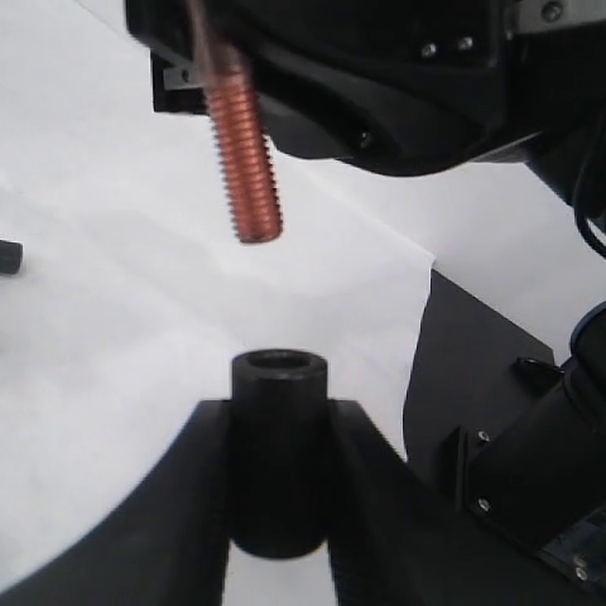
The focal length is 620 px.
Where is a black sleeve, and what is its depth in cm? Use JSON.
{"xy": [277, 486], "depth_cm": 10.4}
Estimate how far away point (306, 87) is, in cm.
13.3
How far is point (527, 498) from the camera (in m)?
0.370
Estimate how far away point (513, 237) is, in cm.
66.3
